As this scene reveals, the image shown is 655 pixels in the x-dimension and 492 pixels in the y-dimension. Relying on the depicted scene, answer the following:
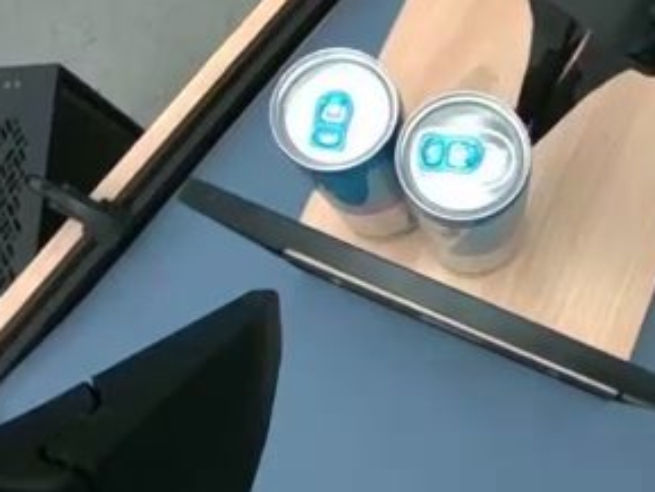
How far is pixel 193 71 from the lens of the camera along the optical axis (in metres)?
1.43

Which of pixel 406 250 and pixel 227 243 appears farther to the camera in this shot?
pixel 227 243

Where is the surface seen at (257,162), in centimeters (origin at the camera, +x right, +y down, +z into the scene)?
(-4.4, -5.5, 48.7)

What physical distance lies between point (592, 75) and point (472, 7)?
0.18 m

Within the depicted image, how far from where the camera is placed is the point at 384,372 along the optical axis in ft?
1.46

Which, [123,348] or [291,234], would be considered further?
[123,348]

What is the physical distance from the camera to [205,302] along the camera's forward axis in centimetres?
47.5

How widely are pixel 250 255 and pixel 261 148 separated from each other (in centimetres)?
7.1

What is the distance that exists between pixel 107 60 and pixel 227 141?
3.590 ft

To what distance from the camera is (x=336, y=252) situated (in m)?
0.28

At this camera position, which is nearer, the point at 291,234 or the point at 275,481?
the point at 291,234

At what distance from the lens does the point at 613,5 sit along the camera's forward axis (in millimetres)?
203

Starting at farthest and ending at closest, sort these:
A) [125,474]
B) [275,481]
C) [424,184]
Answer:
[275,481], [424,184], [125,474]

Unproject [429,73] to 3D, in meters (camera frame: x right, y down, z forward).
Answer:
(0.061, -0.103, 0.429)

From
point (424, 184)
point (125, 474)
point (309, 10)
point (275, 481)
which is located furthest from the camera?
point (309, 10)

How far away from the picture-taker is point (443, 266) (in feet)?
1.30

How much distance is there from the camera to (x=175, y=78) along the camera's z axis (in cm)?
143.9

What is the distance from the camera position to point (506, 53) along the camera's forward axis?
422 mm

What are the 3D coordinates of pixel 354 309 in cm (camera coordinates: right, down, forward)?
(1.8, 3.8, 45.6)

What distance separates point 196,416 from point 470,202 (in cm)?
20.8

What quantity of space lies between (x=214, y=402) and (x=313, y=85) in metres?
0.23

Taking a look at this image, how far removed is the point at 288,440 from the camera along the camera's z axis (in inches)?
17.75

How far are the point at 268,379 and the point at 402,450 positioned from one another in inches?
13.73
